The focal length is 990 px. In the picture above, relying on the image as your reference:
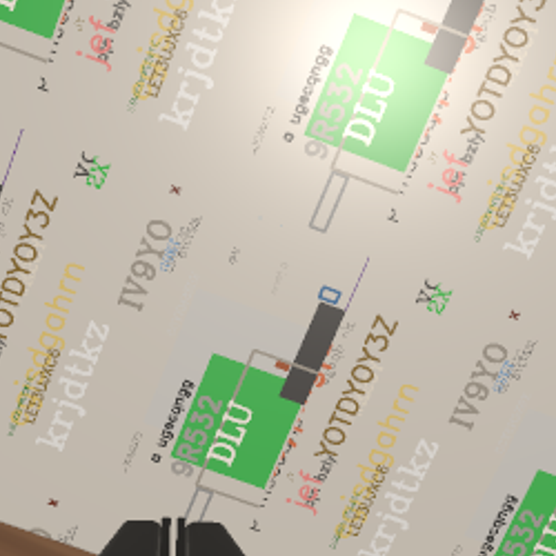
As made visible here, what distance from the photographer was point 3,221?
0.679ft

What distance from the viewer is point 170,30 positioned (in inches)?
7.80

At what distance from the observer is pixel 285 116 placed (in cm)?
20.6

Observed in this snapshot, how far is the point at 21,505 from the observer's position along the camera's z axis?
228 mm

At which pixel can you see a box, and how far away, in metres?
(276, 87), 0.204 metres

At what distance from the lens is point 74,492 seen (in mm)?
228

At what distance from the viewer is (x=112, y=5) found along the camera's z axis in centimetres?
19.5

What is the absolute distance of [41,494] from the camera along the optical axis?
0.228 metres
